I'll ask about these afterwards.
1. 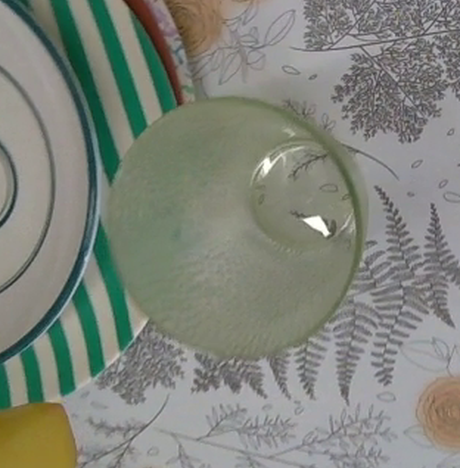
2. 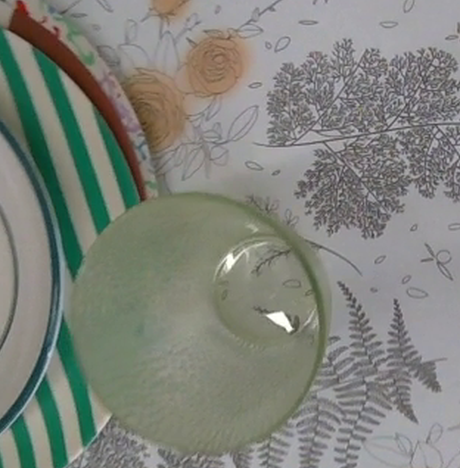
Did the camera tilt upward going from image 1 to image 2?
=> Yes
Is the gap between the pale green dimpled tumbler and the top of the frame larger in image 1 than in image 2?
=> No
